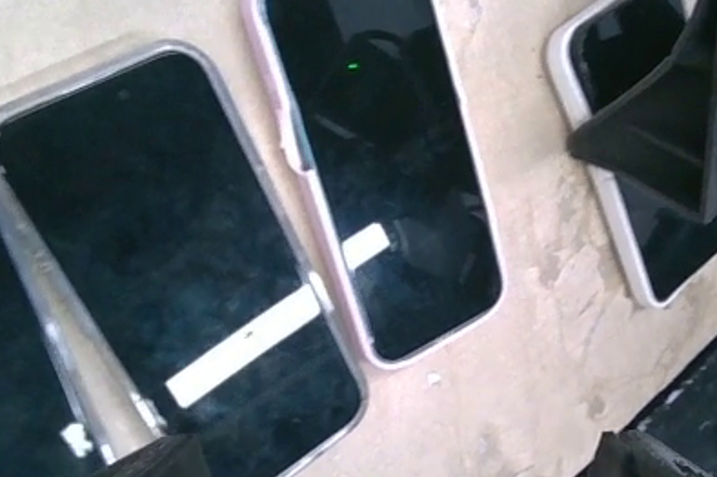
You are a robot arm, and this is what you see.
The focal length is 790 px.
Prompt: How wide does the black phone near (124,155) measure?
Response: ~68 mm.

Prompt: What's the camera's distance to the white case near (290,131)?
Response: ~272 mm.

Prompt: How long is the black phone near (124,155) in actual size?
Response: ~147 mm.

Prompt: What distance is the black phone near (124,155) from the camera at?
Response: ~238 mm.

